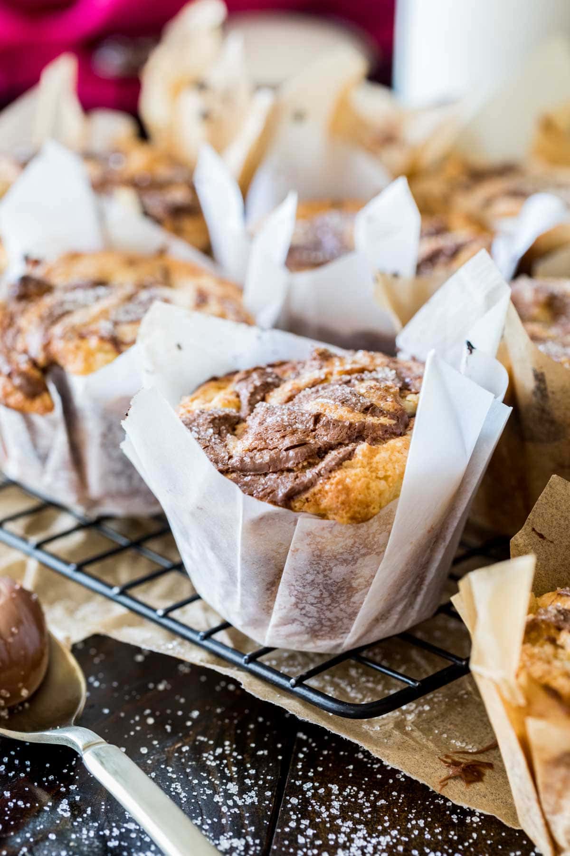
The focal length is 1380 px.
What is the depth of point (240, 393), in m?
0.400
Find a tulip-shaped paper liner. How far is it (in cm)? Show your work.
Location: (308, 549)
Edge pixels: (137, 466), (468, 500)
Apparent span = sqrt((468 - 137)^2 + (500 - 466)^2) = 333 px
Actual span: about 8.8 cm
Depth = focal length * actual span / apparent span = 1380 * 8.8 / 333 = 36.5 cm
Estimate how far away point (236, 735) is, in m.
0.369
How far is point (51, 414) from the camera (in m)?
0.439
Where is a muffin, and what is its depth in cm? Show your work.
Location: (312, 431)
Edge pixels: (184, 423), (411, 432)
Apparent span = sqrt((411 - 184)^2 + (432 - 423)^2) = 227 px
Actual span: about 6.1 cm
Depth = focal length * actual span / apparent span = 1380 * 6.1 / 227 = 37.1 cm
